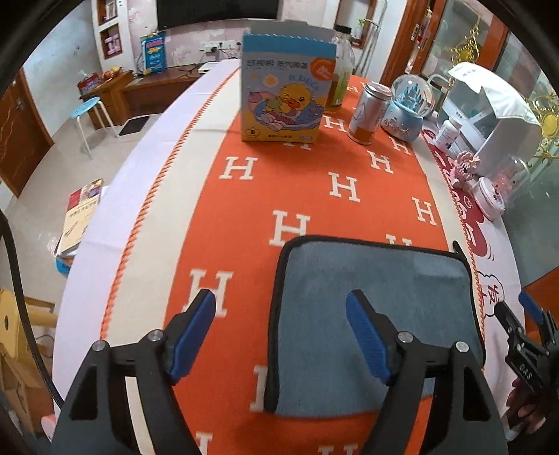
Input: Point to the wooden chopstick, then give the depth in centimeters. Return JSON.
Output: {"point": null, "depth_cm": null}
Input: Can the camera see the grey towel right now? Return JSON.
Output: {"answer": true}
Input: Does the photo show a blue duck box? Return JSON.
Output: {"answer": true}
Input: Tell me: point (x=239, y=407) or point (x=291, y=241), which is nearer the camera? Return JSON.
Output: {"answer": "point (x=239, y=407)"}
Input: Compute the norm of the vector from point (x=181, y=110) to point (x=409, y=218). In centimeters, please. Return JSON.
Output: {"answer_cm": 47}
Input: Give a pixel on a can, and its distance along the optical axis in centimeters. Return JSON.
Output: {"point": [370, 112], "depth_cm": 29}
